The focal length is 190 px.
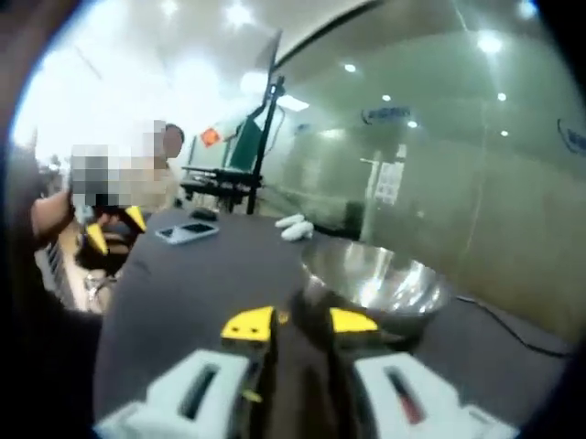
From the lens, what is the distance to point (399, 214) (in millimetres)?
590

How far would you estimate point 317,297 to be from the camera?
18.1 cm

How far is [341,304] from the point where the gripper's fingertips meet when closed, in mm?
38

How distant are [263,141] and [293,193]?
0.40 meters

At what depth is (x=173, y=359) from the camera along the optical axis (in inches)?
4.48

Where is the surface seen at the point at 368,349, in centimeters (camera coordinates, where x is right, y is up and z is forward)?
(2.8, -5.2, 6.3)

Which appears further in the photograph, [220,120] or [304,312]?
[220,120]

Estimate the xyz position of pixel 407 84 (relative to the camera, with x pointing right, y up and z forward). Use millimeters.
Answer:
(403, 520, 506)

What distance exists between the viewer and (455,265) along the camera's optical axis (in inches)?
15.79

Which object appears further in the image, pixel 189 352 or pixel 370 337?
pixel 189 352

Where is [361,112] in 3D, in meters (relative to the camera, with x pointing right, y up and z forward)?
(0.264, 0.484, 0.721)

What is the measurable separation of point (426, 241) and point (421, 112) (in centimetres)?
43.5

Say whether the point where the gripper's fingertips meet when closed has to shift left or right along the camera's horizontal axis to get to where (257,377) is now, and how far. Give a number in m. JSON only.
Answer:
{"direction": "left", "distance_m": 0.025}

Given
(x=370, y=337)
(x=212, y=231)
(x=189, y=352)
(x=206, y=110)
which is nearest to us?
(x=370, y=337)

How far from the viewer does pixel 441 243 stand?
17.66 inches

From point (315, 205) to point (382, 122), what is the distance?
528mm

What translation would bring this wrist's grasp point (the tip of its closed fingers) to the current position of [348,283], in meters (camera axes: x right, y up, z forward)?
(0.059, -0.037, 0.144)

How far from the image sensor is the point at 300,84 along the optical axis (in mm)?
1200

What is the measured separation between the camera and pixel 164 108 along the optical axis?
2.20 m

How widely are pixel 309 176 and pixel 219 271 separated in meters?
0.84

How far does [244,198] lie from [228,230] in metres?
1.27

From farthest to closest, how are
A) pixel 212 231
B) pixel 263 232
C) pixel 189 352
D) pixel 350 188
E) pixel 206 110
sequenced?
pixel 206 110 > pixel 350 188 > pixel 263 232 > pixel 212 231 > pixel 189 352

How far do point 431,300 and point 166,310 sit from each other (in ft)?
1.07

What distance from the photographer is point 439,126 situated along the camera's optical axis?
1.434 feet

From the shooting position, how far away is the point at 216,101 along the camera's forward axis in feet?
8.60

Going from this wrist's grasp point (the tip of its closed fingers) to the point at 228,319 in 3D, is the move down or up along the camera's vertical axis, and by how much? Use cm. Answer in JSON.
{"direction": "down", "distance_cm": 6.1}

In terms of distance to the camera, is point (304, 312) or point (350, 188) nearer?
point (304, 312)
